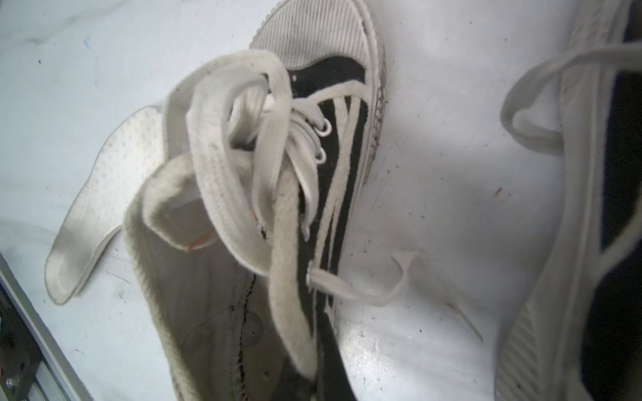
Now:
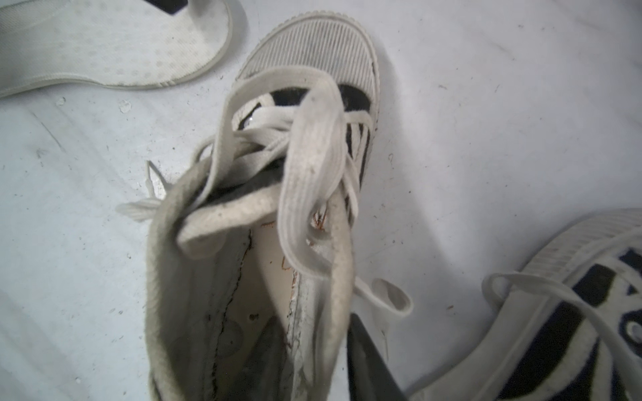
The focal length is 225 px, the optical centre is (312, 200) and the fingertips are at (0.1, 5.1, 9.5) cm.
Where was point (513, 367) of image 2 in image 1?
[600, 200]
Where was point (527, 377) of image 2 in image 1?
[620, 197]
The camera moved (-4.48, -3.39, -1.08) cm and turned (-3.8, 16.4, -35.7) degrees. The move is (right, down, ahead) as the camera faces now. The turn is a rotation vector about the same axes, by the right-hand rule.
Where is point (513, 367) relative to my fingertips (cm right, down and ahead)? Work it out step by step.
Same point in image 1: (600, 200)
Lens distortion: small
Without the rotation = (600, 200) rotated by (3.8, -16.4, 35.7) degrees = (439, 298)
Shift in x = 439 − 513 = -74 px
Pixels from centre = 439 − 312 = 127 px
Depth = (focal length × move right − pixels from centre × move ahead) / shift = (225 × (-4.48) − 127 × (-1.08)) / (-74) = (-1008 − (-137.16)) / (-74) = -870.84 / (-74) = 11.8 cm
Right of the camera ≈ 10.6 cm
Down from the camera ≈ 8.2 cm
From the fingertips = (right, down, depth) − fingertips = (10.6, 8.2, 11.8) − (0.1, 5.1, 9.5) = (10.5, 3.1, 2.3) cm
Would the fingertips close on that exact spot? no
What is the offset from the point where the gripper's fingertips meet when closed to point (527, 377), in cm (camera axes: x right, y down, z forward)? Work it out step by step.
Same point in image 1: (620, 197)
Lens distortion: small
Without the rotation = (620, 197) rotated by (3.8, -16.4, 35.7) degrees = (449, 303)
Shift in x = 449 − 527 = -78 px
Pixels from centre = 449 − 312 = 137 px
Depth = (focal length × move right − pixels from centre × move ahead) / shift = (225 × (-4.48) − 137 × (-1.08)) / (-78) = (-1008 − (-147.96)) / (-78) = -860.04 / (-78) = 11.0 cm
Right of the camera ≈ 10.5 cm
Down from the camera ≈ 8.1 cm
From the fingertips = (right, down, depth) − fingertips = (10.5, 8.1, 11.0) − (0.1, 5.1, 9.5) = (10.4, 3.0, 1.5) cm
Would the fingertips close on that exact spot? no
